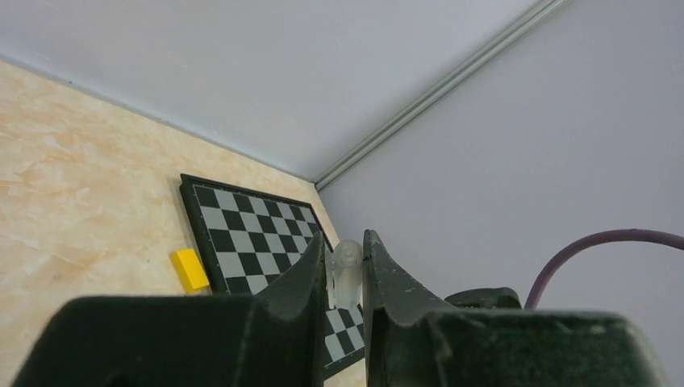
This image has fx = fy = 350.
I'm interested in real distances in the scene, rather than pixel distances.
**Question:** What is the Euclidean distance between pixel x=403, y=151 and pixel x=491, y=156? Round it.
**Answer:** 20 centimetres

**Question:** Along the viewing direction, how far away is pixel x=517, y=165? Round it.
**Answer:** 72 centimetres

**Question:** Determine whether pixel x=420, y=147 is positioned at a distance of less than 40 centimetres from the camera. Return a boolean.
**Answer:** false

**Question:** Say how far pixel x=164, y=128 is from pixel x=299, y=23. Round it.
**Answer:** 26 centimetres

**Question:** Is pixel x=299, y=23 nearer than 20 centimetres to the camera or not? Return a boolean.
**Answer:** false

